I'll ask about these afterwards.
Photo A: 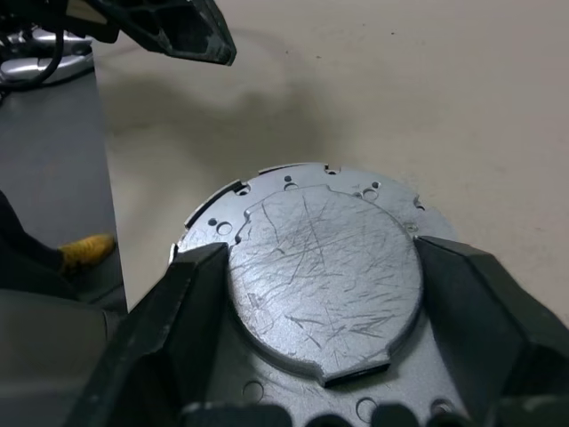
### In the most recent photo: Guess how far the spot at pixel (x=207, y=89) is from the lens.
217 mm

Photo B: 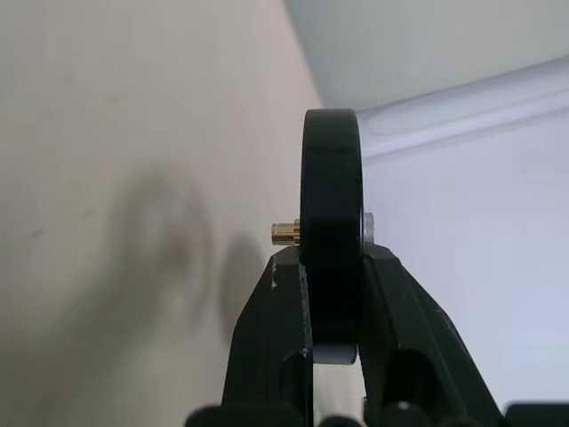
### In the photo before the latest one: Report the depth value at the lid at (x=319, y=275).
93 mm

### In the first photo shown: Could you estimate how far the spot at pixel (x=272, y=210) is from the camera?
107 mm

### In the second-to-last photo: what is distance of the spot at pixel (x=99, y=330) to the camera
289 mm

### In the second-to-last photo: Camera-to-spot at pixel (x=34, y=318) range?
251 mm

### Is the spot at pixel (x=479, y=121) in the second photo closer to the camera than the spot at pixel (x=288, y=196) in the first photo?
No

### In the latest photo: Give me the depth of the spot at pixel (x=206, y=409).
51 mm

